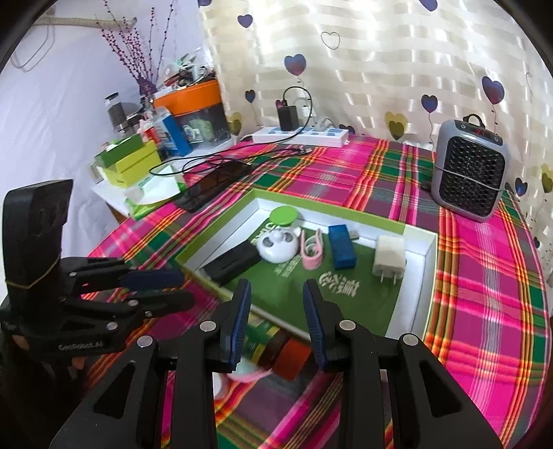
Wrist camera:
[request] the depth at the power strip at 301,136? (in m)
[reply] Approximately 0.477 m
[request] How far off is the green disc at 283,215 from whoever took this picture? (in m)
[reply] Approximately 0.241 m
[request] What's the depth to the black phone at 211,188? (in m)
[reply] Approximately 0.373 m
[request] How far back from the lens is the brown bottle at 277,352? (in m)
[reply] Approximately 0.116 m
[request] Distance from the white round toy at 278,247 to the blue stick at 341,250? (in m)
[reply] Approximately 0.065 m
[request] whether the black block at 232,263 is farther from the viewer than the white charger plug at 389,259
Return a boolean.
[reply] True
